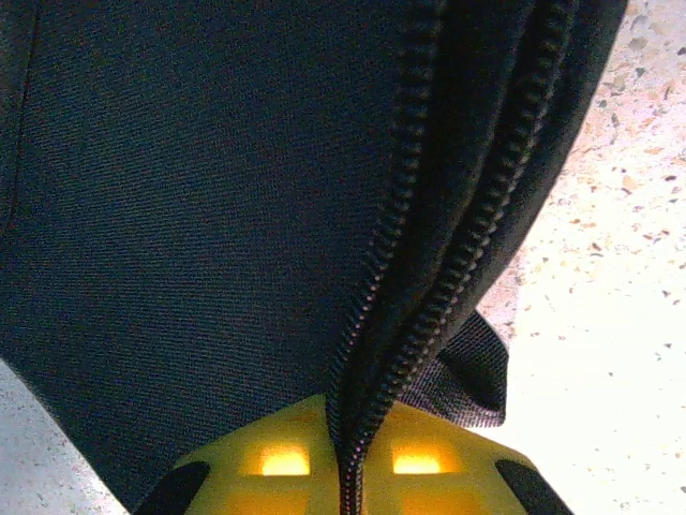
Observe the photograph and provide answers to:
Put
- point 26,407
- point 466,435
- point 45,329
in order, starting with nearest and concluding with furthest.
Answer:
point 466,435
point 45,329
point 26,407

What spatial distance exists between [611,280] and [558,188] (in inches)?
1.21

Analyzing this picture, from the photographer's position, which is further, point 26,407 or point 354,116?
point 26,407

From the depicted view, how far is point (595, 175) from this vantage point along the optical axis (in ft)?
0.38

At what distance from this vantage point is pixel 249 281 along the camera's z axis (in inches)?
5.60

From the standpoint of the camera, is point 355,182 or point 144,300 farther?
point 144,300

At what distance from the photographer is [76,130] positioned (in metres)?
0.16

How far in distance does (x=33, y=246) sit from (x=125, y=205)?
57mm

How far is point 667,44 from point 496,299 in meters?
0.08

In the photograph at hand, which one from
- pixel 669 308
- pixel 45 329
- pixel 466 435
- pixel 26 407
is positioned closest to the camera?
pixel 466 435

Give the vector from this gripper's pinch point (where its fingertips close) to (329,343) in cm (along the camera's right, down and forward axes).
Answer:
(-0.6, -0.9, 3.9)

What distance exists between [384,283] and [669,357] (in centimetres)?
9.9

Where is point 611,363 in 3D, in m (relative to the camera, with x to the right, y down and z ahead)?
(0.080, 0.031, 0.125)

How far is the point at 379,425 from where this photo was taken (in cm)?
7.6

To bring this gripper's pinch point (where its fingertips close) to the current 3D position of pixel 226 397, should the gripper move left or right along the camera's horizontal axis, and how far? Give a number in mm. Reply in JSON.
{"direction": "left", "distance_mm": 41}

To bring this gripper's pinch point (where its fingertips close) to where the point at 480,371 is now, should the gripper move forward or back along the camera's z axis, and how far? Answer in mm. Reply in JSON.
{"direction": "forward", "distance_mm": 36}

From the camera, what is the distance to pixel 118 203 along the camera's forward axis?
0.16m

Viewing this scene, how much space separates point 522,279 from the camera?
12.9cm

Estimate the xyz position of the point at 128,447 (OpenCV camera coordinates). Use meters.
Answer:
(-0.078, 0.067, 0.149)

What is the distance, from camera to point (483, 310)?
5.33 inches

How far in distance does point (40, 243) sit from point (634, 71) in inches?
8.64

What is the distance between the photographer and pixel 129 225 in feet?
0.52

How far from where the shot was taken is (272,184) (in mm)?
137

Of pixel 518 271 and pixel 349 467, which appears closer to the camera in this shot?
pixel 349 467

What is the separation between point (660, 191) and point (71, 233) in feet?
0.67

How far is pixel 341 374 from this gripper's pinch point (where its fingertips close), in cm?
1.7

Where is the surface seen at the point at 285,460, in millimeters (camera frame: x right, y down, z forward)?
(-10, 34, 72)
